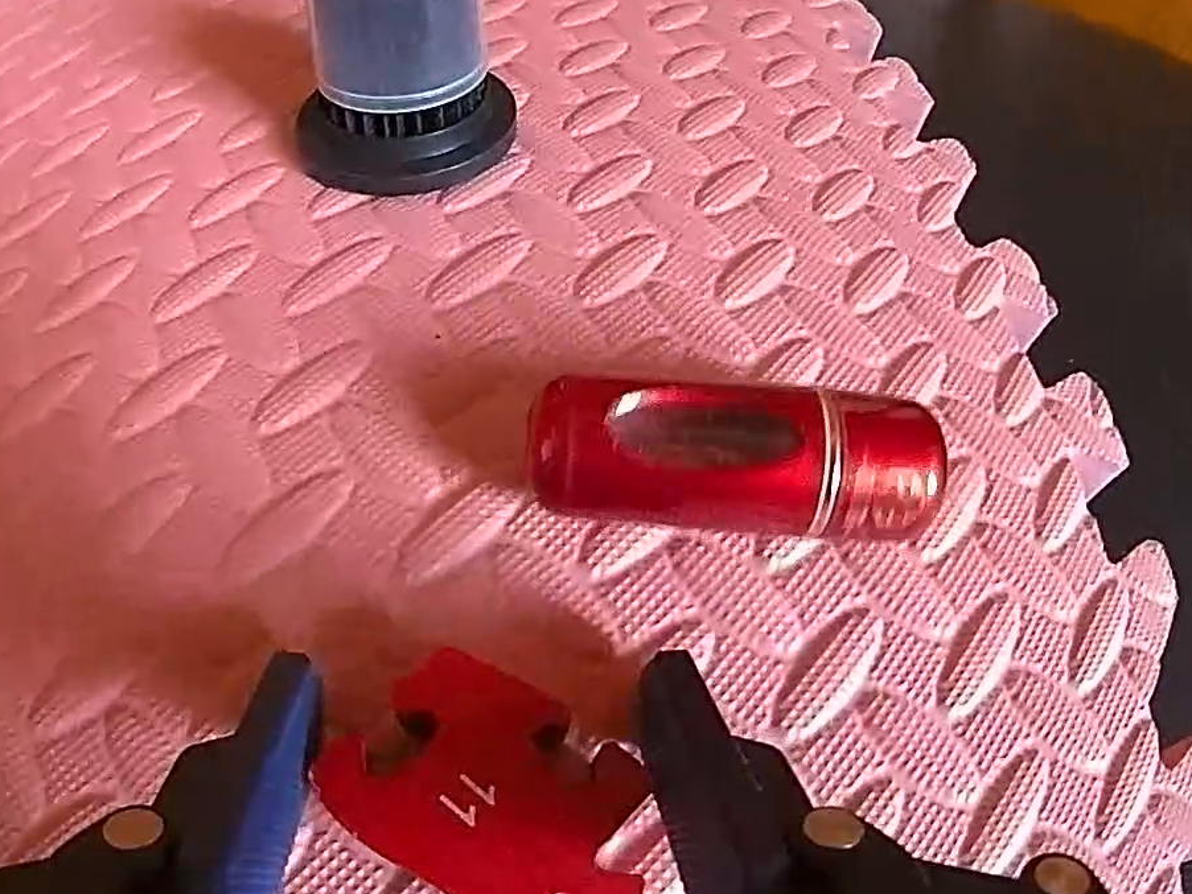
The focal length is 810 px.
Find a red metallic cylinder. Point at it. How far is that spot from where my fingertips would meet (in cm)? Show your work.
Where the fingertips would meet: pixel (483, 679), depth ≈ 12.9 cm
Red metallic cylinder: pixel (790, 461), depth ≈ 12.0 cm
Forward = object depth - fingertip depth = 12.0 - 12.9 = -0.9 cm
Right of the fingertips ≈ 4.8 cm
Down from the fingertips ≈ -3.6 cm
Total distance = sqrt(forward^2 + right^2 + down^2) = sqrt((-0.9)^2 + 4.8^2 + (-3.6)^2) = 6.1 cm
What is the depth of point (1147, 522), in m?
0.138
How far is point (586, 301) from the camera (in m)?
0.172
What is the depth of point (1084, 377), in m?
0.160
